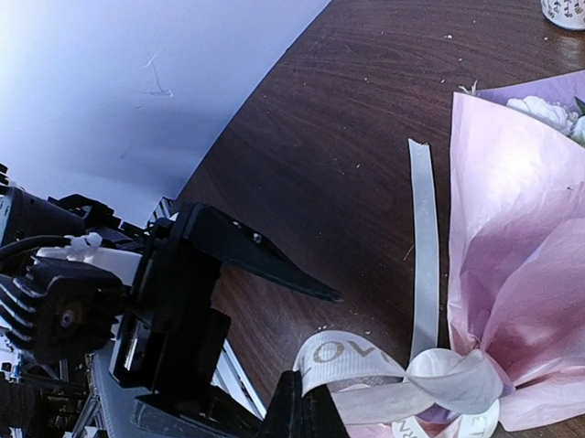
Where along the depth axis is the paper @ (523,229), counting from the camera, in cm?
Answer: 14.2 cm
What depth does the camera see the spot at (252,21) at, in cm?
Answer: 57.8 cm
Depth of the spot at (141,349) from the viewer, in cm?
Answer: 14.4 cm
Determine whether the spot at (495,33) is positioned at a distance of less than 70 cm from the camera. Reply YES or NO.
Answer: YES
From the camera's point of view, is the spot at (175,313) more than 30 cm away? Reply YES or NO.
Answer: NO
